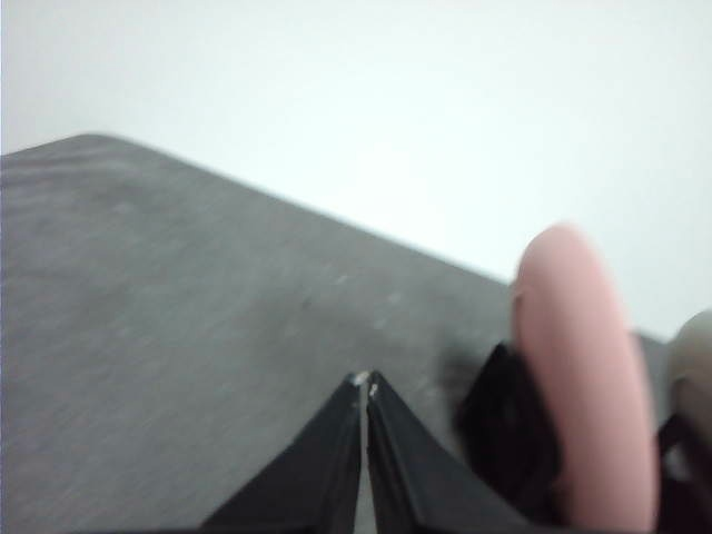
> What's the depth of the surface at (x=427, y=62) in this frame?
25.8 in.
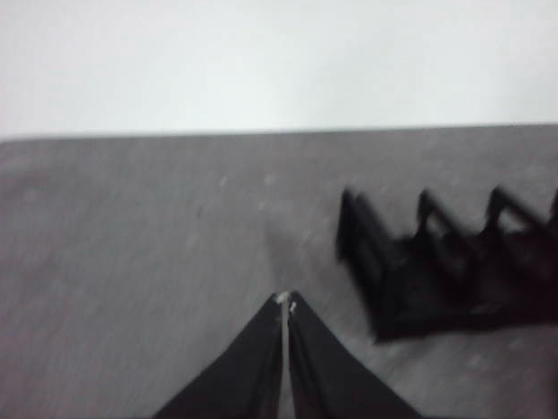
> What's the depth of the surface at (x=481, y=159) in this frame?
25.2 in.
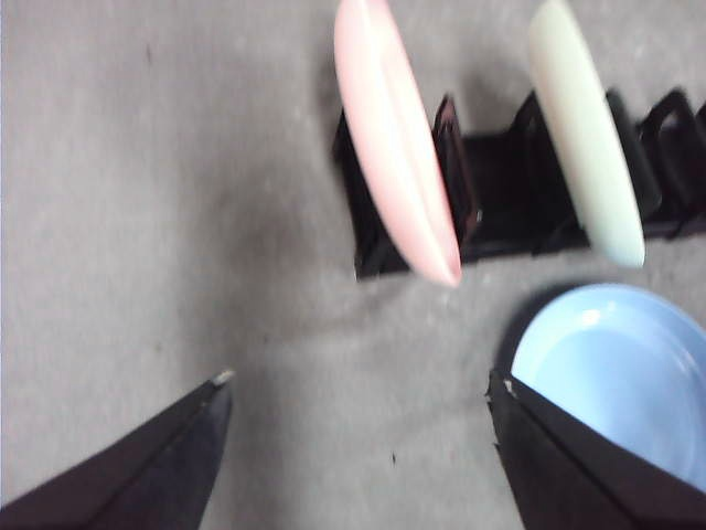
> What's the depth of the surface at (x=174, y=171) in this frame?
15.6 in.
